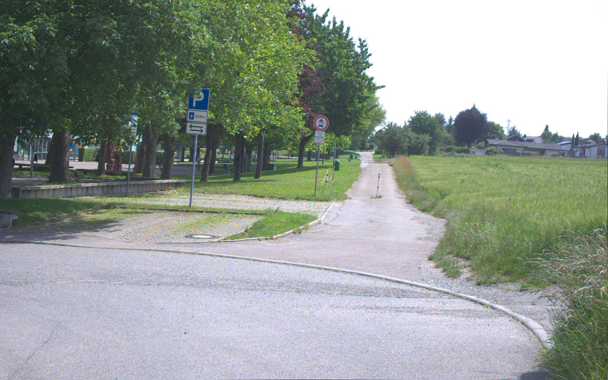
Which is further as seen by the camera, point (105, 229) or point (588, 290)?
point (105, 229)

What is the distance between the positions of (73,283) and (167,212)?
1426 cm

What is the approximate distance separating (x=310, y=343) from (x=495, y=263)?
283 inches

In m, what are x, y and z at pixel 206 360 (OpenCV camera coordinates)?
(-0.77, 1.41, 8.84)

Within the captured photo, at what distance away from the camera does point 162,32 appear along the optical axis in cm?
2455

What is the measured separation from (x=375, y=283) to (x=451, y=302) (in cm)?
241

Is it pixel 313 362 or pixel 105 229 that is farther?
pixel 105 229

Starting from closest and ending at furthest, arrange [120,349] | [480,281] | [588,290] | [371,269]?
1. [588,290]
2. [120,349]
3. [480,281]
4. [371,269]

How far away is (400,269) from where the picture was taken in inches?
686

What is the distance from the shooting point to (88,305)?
495 inches

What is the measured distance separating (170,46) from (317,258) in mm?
8075

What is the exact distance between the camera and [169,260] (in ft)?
62.2

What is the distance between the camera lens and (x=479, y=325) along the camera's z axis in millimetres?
11224

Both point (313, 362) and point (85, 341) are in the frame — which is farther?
point (85, 341)

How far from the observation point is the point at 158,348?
30.9 feet

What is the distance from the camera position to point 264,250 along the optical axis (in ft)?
68.9

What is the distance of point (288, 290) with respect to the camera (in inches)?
560

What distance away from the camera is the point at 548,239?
16.0 m

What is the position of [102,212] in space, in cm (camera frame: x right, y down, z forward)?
(-535, 70, 2900)

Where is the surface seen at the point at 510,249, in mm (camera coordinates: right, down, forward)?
(3174, 960, 16479)

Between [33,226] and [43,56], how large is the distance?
4.42 m

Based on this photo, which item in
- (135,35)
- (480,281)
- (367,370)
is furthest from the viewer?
(135,35)

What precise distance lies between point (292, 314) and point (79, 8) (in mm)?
16327
